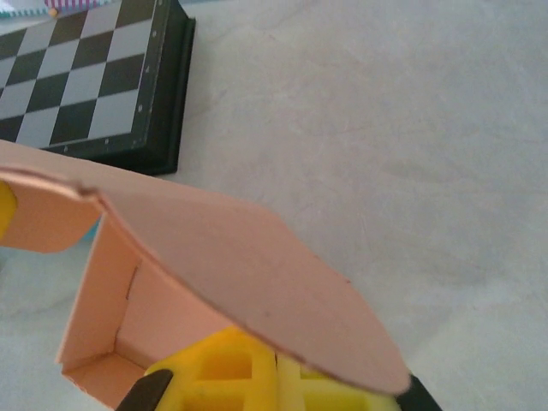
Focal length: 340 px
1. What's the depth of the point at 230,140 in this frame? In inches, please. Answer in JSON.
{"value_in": 10.9}
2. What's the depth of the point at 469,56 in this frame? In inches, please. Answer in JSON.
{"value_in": 9.6}
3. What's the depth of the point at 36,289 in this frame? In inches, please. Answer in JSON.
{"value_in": 10.9}
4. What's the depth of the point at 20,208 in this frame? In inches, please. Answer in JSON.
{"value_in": 6.0}
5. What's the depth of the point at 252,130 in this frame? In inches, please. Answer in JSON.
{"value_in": 10.8}
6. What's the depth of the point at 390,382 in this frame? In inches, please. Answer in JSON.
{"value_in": 2.3}
